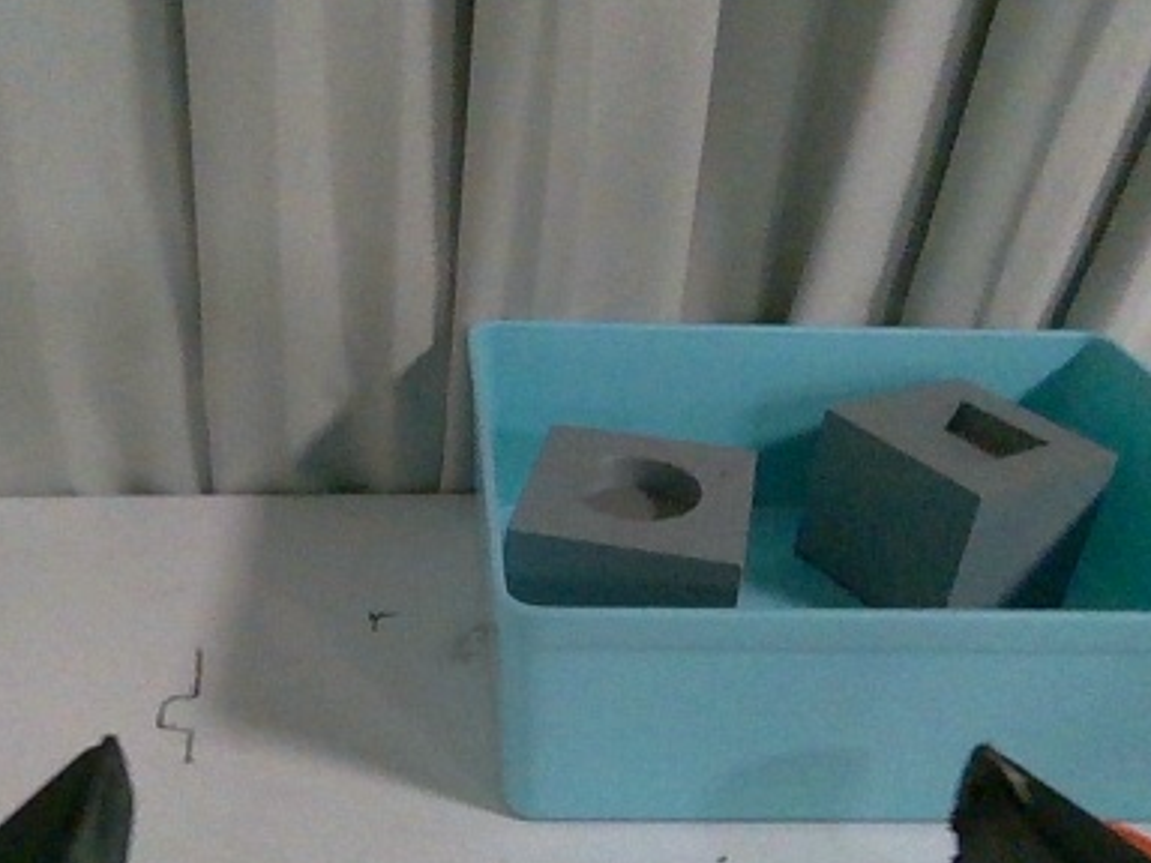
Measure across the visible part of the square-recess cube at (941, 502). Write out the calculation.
Real span ≈ 12.2 cm
Opposite edges: (817, 453), (1076, 555)
Span in the image = √((1076 - 817)² + (555 - 453)²) = 278 px
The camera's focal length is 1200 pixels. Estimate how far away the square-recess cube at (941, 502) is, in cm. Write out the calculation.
Depth = focal length × real span / span in the image = 1200 × 12.2 / 278 = 52.7 cm
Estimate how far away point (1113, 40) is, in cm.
51.2
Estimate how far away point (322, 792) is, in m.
0.46
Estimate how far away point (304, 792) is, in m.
0.46
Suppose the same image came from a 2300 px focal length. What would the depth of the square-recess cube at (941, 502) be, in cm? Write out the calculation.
Depth = focal length × real span / span in the image = 2300 × 12.2 / 278 = 100.9 cm
